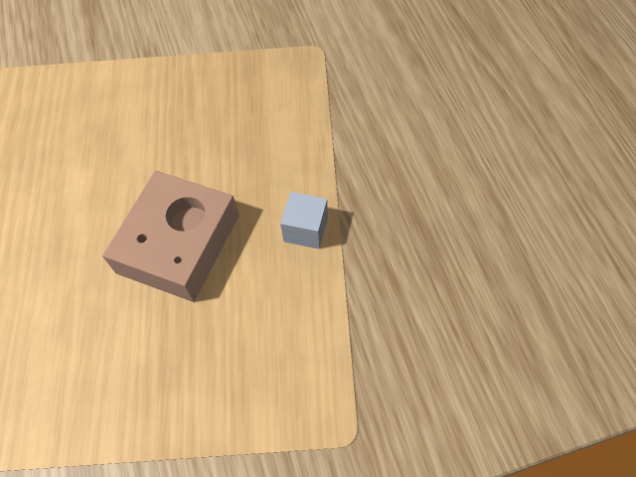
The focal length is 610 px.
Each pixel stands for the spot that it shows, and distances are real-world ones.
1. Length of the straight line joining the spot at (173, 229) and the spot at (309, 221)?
Roughly 0.128 m
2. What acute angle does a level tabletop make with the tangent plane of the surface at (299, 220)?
Roughly 0°
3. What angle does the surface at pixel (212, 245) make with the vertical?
Roughly 1°
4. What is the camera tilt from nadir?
Roughly 28°
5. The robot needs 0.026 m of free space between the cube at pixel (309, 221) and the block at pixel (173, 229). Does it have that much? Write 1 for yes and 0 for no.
1
